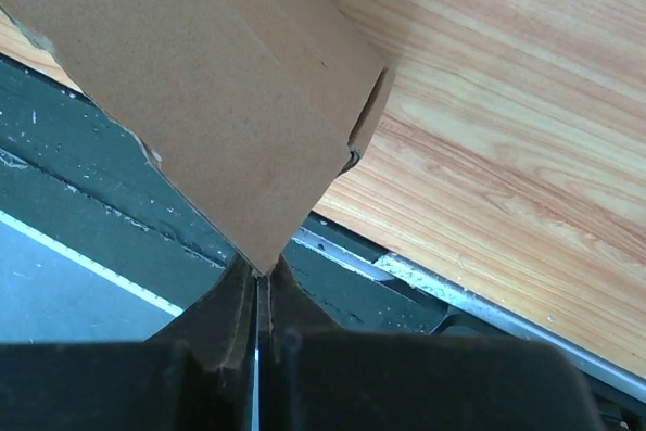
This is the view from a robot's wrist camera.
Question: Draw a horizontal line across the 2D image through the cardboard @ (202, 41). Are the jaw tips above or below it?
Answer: The jaw tips appear below the cardboard @ (202, 41) in the 2D image.

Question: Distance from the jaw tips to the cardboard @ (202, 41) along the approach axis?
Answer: 26 mm from the fingertips.

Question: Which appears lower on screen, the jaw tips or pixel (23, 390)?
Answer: In the shot, pixel (23, 390) appears lower than the jaw tips.

